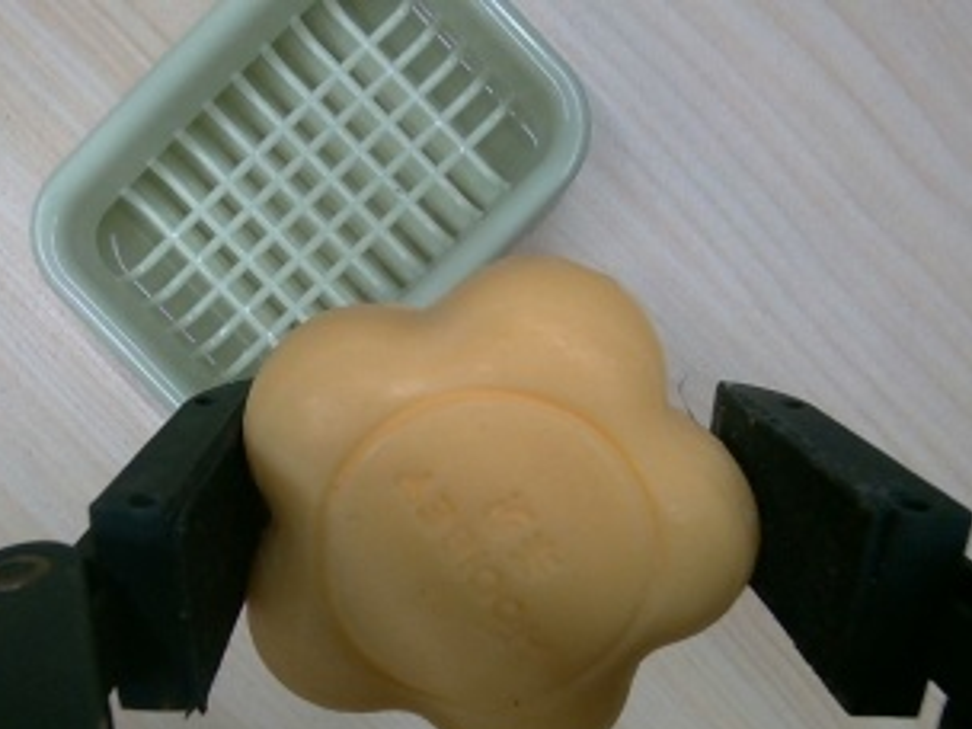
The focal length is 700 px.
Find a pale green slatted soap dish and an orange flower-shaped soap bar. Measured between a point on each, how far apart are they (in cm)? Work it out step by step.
Pale green slatted soap dish: at (340, 148), depth ≈ 17.9 cm
Orange flower-shaped soap bar: at (509, 538), depth ≈ 7.2 cm
Difference in the image plane ≈ 8.2 cm
Depth difference = 17.9 - 7.2 = 10.7 cm
Distance = √(difference in the image plane² + depth difference²) = √(8.2² + 10.7²) = 13.5 cm
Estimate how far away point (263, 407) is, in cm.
7.9
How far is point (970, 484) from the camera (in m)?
0.198
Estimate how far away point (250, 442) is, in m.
0.081
